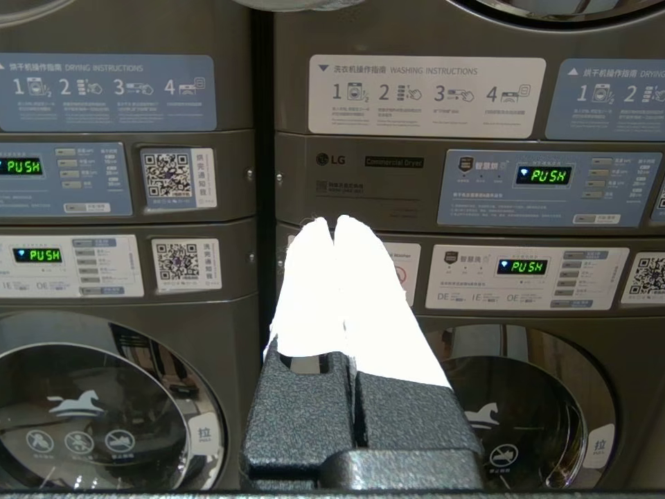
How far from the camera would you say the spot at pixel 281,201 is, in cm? Approximately 65.2 cm.
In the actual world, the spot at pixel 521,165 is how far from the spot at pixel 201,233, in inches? Approximately 17.8 in.
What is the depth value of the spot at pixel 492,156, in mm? Approximately 603 mm.
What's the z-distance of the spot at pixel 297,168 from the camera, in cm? Approximately 62.0 cm.
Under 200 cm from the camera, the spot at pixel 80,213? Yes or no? Yes.
